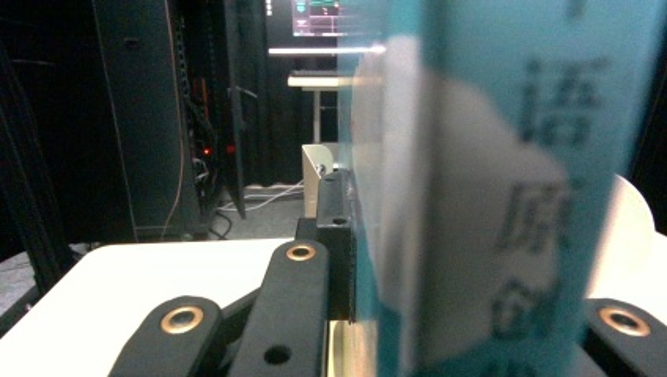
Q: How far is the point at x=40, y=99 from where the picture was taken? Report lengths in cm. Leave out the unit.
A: 108.0
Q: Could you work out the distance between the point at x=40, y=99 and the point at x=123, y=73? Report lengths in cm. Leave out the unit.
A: 25.8
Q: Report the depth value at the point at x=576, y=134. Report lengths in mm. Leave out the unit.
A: 39
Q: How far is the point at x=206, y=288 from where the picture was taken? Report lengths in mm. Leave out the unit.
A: 369
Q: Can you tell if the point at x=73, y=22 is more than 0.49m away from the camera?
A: yes
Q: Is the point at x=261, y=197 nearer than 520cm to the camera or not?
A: yes
